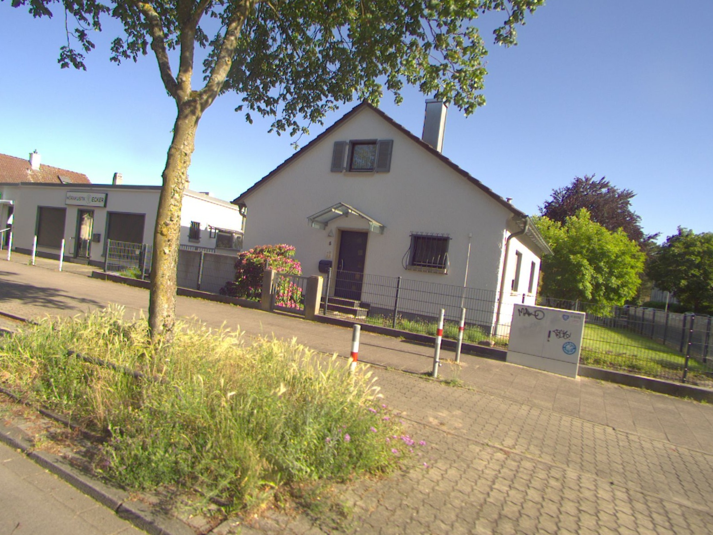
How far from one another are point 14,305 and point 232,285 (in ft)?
17.4

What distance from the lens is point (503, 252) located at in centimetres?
1131

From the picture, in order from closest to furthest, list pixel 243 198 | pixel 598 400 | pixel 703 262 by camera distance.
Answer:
pixel 598 400 → pixel 243 198 → pixel 703 262

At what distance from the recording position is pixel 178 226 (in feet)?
15.1

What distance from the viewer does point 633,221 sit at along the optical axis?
42808 mm

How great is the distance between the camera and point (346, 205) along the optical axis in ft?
43.9

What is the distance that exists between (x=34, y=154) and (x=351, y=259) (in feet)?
111

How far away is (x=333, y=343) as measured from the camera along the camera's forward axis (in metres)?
8.16

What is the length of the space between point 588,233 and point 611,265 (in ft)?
6.20

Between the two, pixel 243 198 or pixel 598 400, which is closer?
pixel 598 400

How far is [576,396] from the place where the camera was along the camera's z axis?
640cm

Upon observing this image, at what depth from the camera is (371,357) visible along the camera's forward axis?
7250 mm

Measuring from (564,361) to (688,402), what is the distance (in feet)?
5.81

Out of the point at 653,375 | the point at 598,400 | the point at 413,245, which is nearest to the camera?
the point at 598,400

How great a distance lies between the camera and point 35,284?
458 inches

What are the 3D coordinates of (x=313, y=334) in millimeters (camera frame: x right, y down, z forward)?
(-884, 1305, 8812)

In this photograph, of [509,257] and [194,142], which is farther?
[509,257]

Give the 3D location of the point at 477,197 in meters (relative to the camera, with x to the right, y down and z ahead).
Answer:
(3.11, -1.74, 11.65)

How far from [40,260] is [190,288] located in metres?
11.7

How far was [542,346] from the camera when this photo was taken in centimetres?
778

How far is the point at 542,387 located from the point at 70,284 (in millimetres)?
12689

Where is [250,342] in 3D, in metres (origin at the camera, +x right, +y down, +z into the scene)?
(-1.81, 1.22, 7.34)

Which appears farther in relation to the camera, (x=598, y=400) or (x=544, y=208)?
(x=544, y=208)
